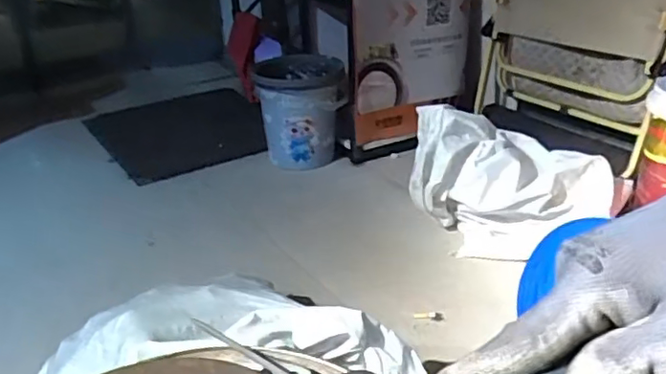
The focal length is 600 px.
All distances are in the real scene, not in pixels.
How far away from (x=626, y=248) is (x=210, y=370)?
39.4 cm

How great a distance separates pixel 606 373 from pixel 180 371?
1.269ft

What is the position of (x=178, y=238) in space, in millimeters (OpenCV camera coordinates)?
(-350, 117, 1356)

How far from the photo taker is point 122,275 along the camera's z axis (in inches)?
50.30

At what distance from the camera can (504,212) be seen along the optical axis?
1.254m

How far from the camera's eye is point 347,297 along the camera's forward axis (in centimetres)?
115.8

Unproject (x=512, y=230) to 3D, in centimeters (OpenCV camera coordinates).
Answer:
(38.8, 9.3, 129.3)

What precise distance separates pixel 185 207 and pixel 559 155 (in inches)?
33.86

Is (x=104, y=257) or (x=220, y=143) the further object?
(x=220, y=143)

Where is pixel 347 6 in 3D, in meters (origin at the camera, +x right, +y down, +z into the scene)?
(0.039, -0.470, 1.553)

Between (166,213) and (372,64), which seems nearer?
(166,213)

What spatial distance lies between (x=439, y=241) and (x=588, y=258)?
1127 mm

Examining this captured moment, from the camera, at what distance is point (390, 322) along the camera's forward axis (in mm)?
1113

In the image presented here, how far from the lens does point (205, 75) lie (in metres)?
2.432

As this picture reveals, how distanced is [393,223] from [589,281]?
46.73 inches

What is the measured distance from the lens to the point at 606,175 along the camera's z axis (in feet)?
4.095

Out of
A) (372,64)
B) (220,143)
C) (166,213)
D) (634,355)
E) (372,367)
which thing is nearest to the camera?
(634,355)

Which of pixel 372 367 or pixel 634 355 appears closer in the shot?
pixel 634 355

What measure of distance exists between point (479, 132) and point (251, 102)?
1.019 meters

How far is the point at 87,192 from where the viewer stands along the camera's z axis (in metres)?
1.505

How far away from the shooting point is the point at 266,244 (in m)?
1.288

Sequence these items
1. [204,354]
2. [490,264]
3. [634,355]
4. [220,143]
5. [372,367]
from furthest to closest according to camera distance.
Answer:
[220,143] > [490,264] > [372,367] > [204,354] > [634,355]

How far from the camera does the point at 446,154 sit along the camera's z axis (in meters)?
1.242
